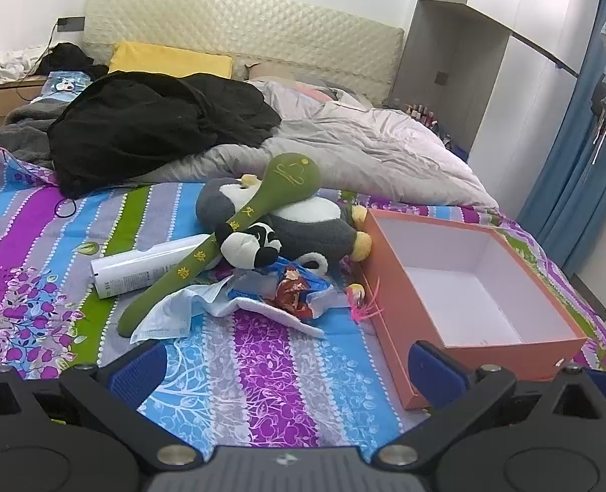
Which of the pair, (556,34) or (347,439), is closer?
(347,439)

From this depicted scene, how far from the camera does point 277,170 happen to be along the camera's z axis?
2.121 ft

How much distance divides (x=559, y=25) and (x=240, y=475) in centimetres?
261.2

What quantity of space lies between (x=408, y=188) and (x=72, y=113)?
881 millimetres

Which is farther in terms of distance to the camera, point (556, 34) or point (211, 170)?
point (556, 34)

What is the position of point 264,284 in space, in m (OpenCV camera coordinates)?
(-0.056, 0.056, 0.550)

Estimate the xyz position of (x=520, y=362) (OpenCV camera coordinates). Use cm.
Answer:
(30.4, 15.9, 44.1)

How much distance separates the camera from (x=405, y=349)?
1.552ft

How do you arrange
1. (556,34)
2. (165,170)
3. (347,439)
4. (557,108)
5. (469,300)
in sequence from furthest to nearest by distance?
(557,108) > (556,34) > (165,170) > (469,300) > (347,439)

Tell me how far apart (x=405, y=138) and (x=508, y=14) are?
111.7 centimetres

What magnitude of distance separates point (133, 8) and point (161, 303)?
1.885m

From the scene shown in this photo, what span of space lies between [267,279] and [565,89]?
2.505m

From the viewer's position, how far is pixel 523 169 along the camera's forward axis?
2.211m

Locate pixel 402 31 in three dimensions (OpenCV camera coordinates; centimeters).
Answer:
(61.6, -130.4, 196.1)

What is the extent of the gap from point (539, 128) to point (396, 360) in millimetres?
2314

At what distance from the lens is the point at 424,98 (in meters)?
2.230

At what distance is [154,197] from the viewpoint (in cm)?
72.5

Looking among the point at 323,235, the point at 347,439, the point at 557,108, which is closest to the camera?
the point at 347,439

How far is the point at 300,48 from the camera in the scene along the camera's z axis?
1.901 metres

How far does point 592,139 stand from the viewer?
1.800 metres

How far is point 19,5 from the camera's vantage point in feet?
4.227

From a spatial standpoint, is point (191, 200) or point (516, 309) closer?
point (516, 309)

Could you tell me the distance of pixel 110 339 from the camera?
42.6 centimetres
